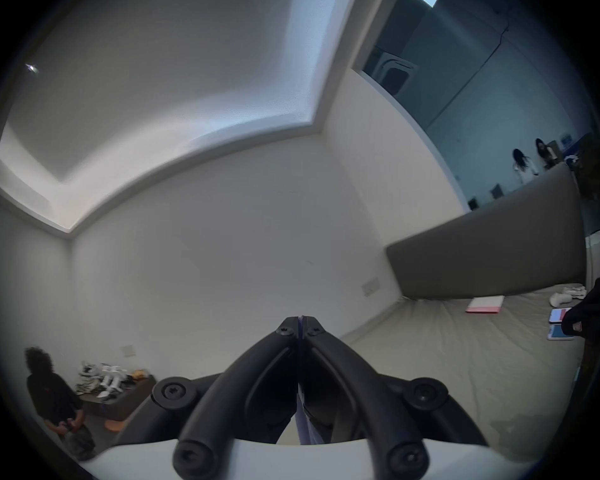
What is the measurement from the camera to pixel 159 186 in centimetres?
128.1

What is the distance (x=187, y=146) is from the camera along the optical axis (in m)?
1.32

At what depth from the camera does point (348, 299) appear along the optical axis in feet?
4.34

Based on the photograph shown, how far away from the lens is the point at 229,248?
4.163 feet

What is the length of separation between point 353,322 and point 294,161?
1.50 metres

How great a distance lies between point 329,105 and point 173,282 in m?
2.03

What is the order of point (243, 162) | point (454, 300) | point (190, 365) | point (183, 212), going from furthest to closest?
1. point (243, 162)
2. point (183, 212)
3. point (190, 365)
4. point (454, 300)

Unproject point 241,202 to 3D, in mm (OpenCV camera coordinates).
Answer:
(-469, -303, 1378)

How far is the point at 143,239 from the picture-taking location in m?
1.14

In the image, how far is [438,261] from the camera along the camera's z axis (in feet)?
3.06

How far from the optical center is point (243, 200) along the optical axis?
1.38 meters

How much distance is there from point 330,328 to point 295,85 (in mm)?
2344

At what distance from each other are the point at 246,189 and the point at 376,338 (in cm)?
147.9

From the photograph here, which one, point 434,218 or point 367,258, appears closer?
point 434,218

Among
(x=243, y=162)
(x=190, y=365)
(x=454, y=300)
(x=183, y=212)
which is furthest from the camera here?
(x=243, y=162)

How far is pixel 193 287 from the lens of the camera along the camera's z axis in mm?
1145

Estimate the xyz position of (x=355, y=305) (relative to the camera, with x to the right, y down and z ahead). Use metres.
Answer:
(0.439, 0.518, 1.319)

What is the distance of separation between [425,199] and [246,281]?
1.35 meters

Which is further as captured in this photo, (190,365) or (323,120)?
(323,120)

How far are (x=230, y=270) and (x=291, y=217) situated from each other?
2.031 feet

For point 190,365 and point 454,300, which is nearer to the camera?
point 454,300

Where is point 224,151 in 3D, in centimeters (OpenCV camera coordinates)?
(-68.9, -80.8, 142.6)

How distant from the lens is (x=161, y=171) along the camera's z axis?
1.20 m
